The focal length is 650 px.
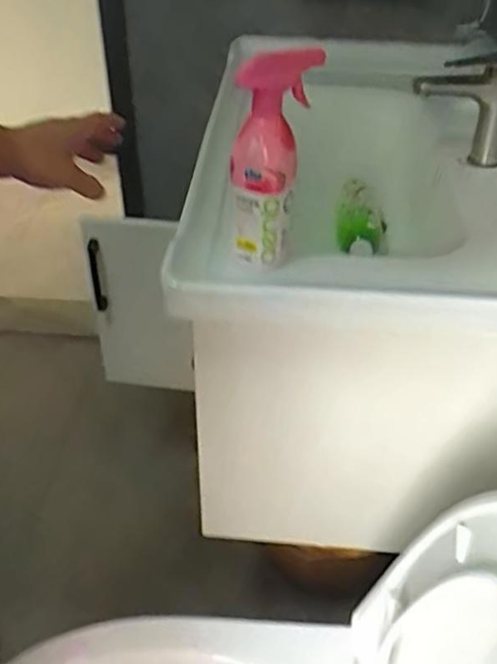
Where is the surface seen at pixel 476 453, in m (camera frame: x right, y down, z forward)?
(0.297, 0.159, 0.854)

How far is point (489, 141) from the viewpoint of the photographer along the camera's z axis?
3.033 feet

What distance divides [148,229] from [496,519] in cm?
61.0

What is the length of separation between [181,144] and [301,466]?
2.605 feet

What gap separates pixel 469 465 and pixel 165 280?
0.48 metres

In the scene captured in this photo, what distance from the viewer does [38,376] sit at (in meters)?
1.76

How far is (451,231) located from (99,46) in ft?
2.45

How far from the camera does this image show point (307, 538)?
0.98 metres

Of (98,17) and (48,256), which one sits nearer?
(98,17)

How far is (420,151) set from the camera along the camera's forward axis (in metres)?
1.03

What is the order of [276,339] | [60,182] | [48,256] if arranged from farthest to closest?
1. [48,256]
2. [276,339]
3. [60,182]

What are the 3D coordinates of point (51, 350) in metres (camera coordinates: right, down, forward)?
(-0.538, 0.051, 1.751)

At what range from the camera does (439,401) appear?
78.8 cm

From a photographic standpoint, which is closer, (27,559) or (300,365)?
(300,365)

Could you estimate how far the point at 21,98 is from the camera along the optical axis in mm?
1389

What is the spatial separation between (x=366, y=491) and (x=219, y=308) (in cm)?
41.2

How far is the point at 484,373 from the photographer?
73.0cm

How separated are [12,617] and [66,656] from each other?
0.45 m

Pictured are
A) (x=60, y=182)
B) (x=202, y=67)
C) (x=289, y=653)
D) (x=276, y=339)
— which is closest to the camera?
(x=60, y=182)

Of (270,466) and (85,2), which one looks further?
(85,2)

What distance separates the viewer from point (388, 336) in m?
0.68

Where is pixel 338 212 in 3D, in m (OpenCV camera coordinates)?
(0.137, -0.181, 0.998)

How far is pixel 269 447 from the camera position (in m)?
0.87
